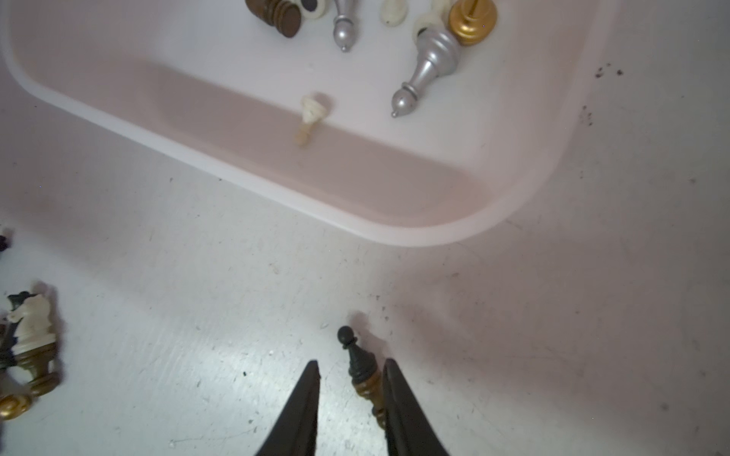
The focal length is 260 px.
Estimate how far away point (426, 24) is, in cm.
14.5
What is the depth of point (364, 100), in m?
0.157
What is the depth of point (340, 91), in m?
0.160
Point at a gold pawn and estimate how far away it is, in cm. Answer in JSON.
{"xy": [472, 15], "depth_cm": 13.8}
